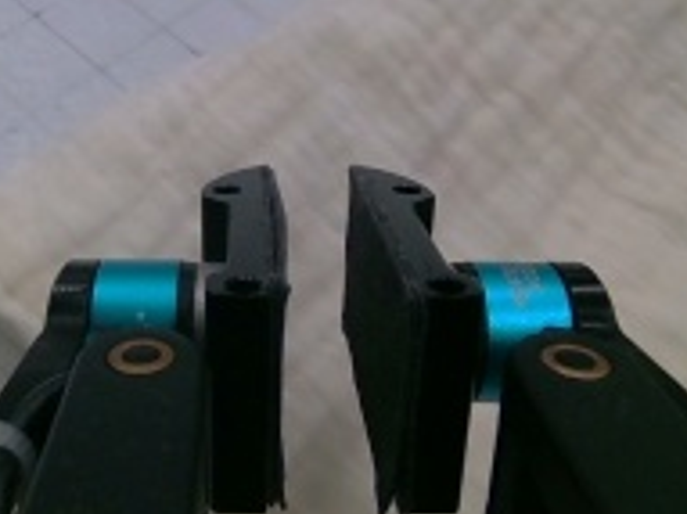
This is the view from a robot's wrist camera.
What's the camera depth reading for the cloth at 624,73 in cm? 20 cm
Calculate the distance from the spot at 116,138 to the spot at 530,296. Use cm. 10 cm
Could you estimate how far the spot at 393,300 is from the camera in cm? 8 cm
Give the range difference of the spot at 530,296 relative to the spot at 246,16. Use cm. -10 cm
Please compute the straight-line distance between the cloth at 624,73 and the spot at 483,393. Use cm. 14 cm
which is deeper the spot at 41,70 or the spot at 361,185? The spot at 41,70
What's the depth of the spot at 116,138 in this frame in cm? 16 cm
